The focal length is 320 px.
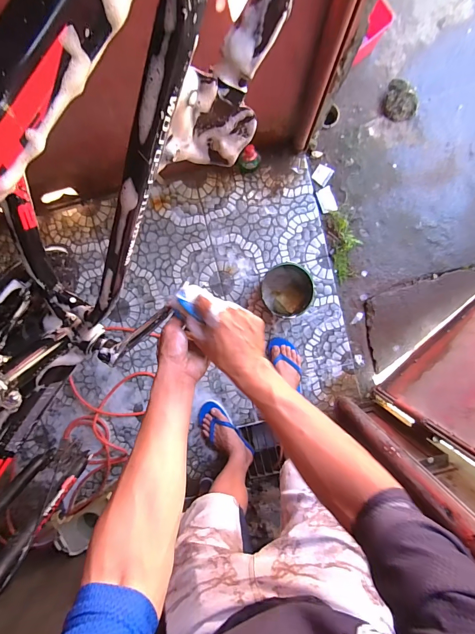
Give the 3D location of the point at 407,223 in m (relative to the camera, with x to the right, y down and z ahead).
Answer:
(0.644, -0.355, 1.225)

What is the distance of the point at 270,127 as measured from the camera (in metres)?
1.04

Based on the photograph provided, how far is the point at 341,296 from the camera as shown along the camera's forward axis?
1.23 m

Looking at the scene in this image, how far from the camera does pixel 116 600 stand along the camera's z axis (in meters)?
0.29

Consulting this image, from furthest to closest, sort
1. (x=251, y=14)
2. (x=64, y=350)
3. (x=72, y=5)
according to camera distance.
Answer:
(x=64, y=350), (x=251, y=14), (x=72, y=5)

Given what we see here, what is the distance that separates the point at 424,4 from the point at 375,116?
0.43 m

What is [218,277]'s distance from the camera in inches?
47.50

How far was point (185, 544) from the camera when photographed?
0.62 metres

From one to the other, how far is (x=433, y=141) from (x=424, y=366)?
2.709ft

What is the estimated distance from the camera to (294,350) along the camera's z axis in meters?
1.20

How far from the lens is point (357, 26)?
0.69 meters

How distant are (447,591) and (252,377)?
275 mm

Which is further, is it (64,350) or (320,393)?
(320,393)

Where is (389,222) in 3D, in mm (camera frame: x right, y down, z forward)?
(576, -356, 1224)

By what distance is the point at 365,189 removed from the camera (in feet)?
3.92

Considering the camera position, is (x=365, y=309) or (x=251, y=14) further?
(x=365, y=309)

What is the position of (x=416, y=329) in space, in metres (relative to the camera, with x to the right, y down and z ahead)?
(0.670, 0.045, 1.213)

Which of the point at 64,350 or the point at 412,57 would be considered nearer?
the point at 64,350

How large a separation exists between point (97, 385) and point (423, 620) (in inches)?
48.46

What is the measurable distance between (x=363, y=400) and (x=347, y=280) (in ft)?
1.53

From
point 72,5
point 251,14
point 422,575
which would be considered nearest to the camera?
point 72,5

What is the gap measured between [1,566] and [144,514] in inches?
19.71

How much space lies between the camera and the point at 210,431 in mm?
1214
